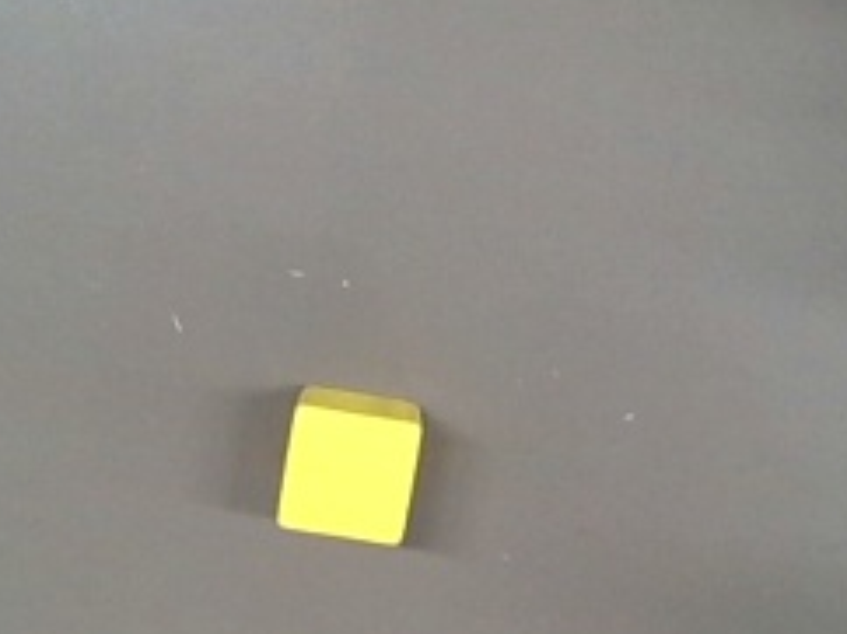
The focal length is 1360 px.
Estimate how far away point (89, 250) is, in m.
0.56
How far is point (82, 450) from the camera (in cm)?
57.3
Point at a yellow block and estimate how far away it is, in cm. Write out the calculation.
Location: (358, 446)
Edge pixels: (290, 455), (414, 476)
Apparent span = sqrt((414 - 290)^2 + (476 - 455)^2) = 126 px
Actual span ≈ 4.9 cm
Depth = focal length * actual span / apparent span = 1360 * 4.9 / 126 = 52.9 cm
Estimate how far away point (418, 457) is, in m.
0.57
